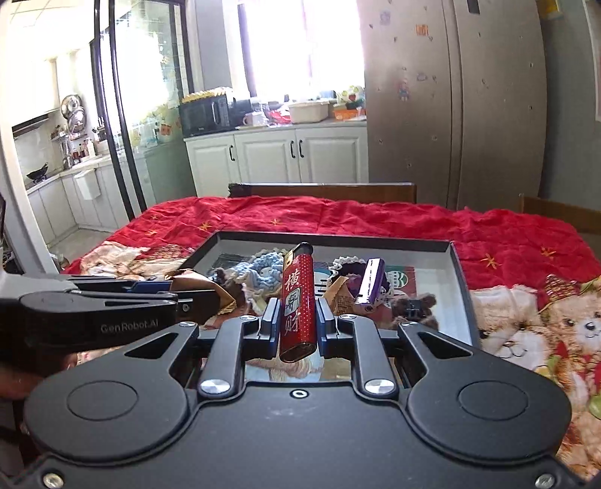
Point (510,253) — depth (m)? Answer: 0.319 m
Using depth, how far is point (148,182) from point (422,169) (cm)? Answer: 189.6 cm
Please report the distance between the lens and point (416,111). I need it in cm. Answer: 108.1 cm
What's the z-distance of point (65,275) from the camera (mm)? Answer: 168 mm
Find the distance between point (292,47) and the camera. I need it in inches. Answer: 71.5 in
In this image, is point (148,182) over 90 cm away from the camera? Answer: Yes
